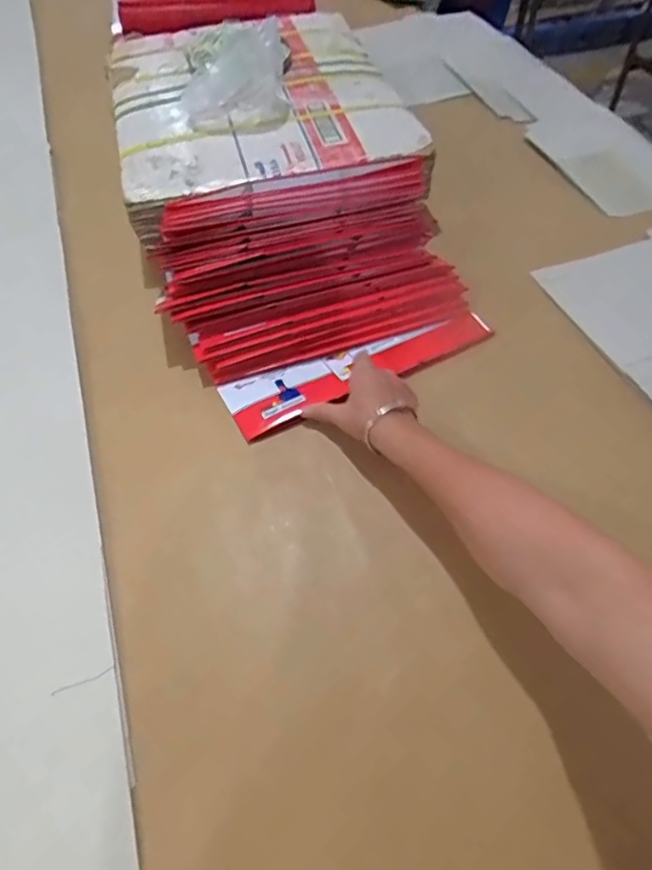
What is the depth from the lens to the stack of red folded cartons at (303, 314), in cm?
72.5
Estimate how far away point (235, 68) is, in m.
0.78
